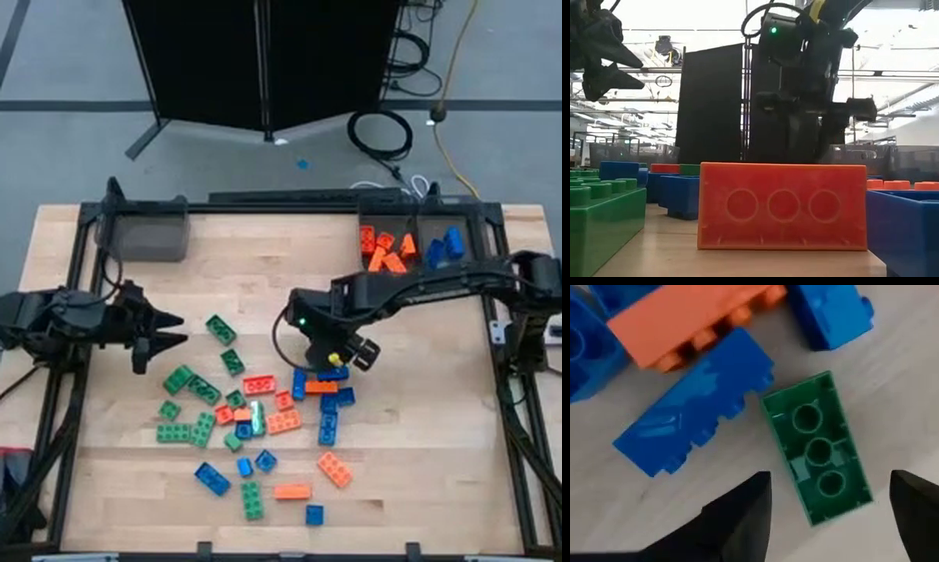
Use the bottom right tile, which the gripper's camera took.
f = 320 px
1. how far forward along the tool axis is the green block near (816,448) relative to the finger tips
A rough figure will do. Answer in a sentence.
The approach depth from the fingertips to the green block near (816,448) is about 0.03 meters.
